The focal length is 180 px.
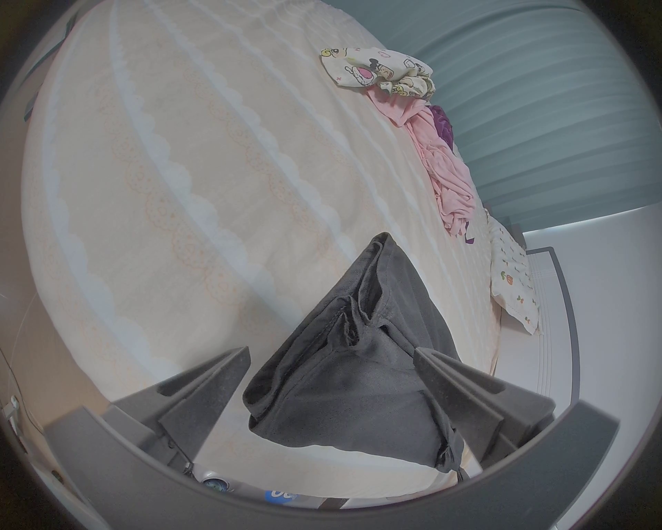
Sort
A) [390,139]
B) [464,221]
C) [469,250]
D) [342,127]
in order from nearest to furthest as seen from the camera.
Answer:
[342,127]
[390,139]
[464,221]
[469,250]

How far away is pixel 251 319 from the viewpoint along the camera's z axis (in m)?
0.102

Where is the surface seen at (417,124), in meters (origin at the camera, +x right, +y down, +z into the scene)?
(0.190, -0.309, 0.304)

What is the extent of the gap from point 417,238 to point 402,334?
0.147m

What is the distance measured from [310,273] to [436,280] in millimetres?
226

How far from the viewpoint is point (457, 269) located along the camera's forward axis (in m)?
0.338

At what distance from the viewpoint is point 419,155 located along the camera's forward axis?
1.048ft

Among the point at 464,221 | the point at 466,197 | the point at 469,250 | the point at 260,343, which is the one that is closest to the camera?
the point at 260,343

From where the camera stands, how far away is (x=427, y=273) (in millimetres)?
243

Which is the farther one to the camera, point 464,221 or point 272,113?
point 464,221

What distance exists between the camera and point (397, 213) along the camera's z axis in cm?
21.5

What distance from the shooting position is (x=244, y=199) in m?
0.110

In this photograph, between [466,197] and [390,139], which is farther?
[466,197]

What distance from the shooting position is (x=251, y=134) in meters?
0.116

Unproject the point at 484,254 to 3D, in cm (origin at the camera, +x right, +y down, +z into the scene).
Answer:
(66.6, -4.9, 62.3)

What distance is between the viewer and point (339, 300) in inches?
5.36

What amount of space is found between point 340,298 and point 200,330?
0.097m

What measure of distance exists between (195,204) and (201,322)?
0.070 metres

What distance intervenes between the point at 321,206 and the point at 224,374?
13.4 cm

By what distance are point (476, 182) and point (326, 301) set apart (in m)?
1.686

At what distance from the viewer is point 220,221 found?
0.324 ft

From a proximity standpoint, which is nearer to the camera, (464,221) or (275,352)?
(275,352)

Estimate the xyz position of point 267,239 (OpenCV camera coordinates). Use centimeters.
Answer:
(-4.2, -1.8, 11.6)
